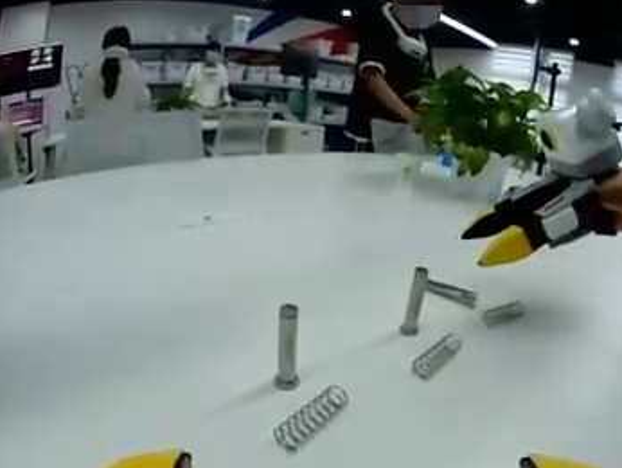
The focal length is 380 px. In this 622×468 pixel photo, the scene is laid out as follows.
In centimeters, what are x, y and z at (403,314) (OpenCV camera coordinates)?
(8.5, 7.4, 33.9)

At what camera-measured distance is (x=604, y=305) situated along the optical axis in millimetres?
376

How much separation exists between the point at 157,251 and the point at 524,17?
5133 millimetres

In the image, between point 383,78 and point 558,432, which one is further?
point 383,78

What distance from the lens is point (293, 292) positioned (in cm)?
36.7

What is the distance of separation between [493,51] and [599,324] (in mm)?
5489

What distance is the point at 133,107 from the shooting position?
7.479 feet

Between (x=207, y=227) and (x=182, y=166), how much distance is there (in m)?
0.55

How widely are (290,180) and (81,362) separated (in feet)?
2.29

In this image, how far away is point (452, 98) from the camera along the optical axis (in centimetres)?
82.3

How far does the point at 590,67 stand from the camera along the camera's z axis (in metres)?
3.51

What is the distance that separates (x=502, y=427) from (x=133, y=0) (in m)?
5.20

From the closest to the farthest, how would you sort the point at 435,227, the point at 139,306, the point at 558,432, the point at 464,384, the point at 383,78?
the point at 558,432
the point at 464,384
the point at 139,306
the point at 435,227
the point at 383,78

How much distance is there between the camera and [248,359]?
26.6 cm

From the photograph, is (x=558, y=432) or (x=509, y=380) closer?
(x=558, y=432)

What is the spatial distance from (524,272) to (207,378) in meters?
0.42

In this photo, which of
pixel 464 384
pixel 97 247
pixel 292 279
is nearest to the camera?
pixel 464 384

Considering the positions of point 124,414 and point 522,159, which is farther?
point 522,159

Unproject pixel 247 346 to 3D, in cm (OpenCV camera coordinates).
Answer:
(-5.0, 8.4, 28.0)

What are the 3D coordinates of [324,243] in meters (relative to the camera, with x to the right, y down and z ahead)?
(0.018, 0.013, 0.504)

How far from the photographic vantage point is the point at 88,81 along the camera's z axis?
2.07 m

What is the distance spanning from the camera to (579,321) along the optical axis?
33.8cm

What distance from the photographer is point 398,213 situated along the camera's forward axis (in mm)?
684
